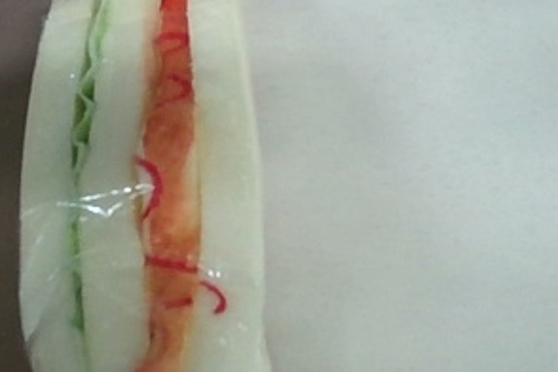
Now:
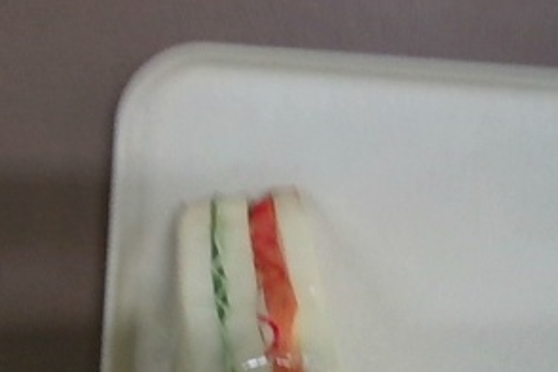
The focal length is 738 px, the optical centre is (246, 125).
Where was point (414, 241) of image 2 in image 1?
[515, 31]
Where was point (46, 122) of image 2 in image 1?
out of view
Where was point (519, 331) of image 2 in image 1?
out of view
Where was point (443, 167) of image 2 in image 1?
out of view
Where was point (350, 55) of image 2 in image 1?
out of view
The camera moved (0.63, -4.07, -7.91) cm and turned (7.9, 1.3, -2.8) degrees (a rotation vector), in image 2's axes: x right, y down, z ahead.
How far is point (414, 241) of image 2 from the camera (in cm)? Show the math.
Same point in image 1: (515, 31)
Lens distortion: small
Corrected for the turn = (515, 31) rotated by (-7.9, -1.3, 2.8) degrees = (496, 146)
Shift in y = 146 − 241 = -95 px
Pixels from centre = 146 − 125 = 21 px
Depth = (focal length × move down − pixels from centre × move ahead) ÷ shift = (738 × (-4.07) − 21 × (-7.91)) ÷ (-95) = (-3003.66 − (-166.11)) ÷ (-95) = -2837.55 ÷ (-95) = 29.9 cm
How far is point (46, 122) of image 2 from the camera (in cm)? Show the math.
Same point in image 1: out of view, so can't triangulate
Depth by eye ≈ 29.0 cm
